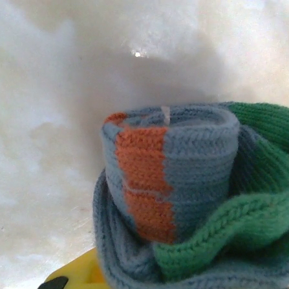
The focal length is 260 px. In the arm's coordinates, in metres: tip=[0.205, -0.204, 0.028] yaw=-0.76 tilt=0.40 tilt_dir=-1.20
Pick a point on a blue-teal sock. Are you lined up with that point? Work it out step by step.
Blue-teal sock: pixel (204, 168)
Spot straight below the gripper: (147, 213)
Error right in the image ≈ 0.007 m
Error up in the image ≈ 0.044 m
Image right, in the arm's axes = (cos(yaw), sin(yaw)) = (cos(-0.76), sin(-0.76)) = (0.725, -0.689)
Image up, in the arm's axes = (-sin(yaw), cos(yaw)) = (0.689, 0.725)
Move = error right × image right + error up × image up = 0.007 × (0.725, -0.689) + 0.044 × (0.689, 0.725) = (0.035, 0.027) m
Goal = tip + move = (0.205, -0.204) + (0.035, 0.027) = (0.240, -0.177) m
Distance to move = √(0.035² + 0.027²) = 0.044 m
Lined up (within 0.02 m)? 0.044 ≥ 0.02, so no
